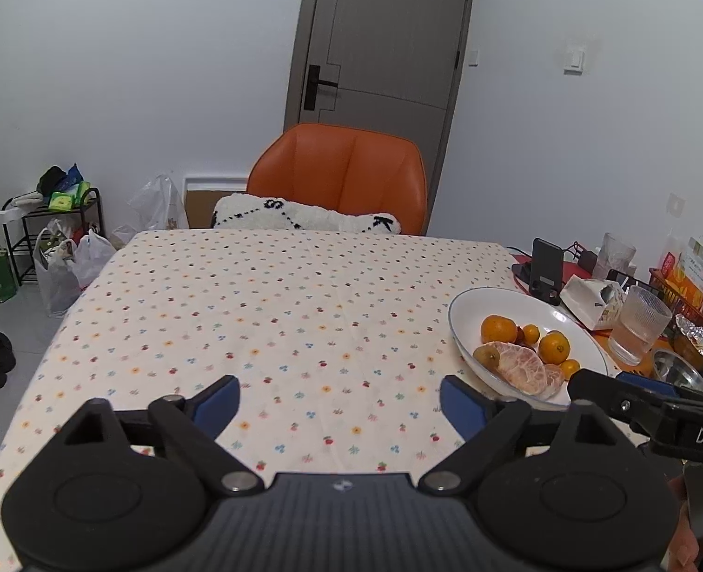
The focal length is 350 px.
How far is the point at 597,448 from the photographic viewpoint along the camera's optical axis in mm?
58

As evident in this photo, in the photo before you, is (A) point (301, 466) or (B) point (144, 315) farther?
(B) point (144, 315)

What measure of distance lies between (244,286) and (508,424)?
1.246 feet

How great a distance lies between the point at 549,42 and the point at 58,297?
94.68 inches

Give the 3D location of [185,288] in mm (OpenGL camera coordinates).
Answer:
(-203, -2, -391)

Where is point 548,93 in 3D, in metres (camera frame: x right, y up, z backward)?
(0.754, 0.740, -1.016)

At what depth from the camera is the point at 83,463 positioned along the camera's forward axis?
0.049 meters

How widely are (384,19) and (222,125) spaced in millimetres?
982

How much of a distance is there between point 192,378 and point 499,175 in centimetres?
146.1

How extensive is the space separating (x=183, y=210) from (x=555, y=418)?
1751mm

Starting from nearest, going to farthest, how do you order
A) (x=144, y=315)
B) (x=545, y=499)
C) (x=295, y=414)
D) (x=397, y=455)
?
(x=545, y=499), (x=397, y=455), (x=295, y=414), (x=144, y=315)

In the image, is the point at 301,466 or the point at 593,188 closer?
the point at 301,466

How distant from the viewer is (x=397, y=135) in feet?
5.615

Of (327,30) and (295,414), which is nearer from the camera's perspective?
(295,414)

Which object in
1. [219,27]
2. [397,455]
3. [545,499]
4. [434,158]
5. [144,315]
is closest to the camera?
[545,499]

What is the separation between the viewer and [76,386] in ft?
0.753

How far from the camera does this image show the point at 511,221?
1308mm

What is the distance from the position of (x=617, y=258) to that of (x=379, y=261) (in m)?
0.467

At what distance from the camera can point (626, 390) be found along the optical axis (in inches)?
5.06

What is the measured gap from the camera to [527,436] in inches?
3.24

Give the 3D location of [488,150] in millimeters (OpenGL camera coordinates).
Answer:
(633, 628, -1428)

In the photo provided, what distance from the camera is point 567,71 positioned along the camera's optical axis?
894mm

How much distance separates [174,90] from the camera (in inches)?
52.38
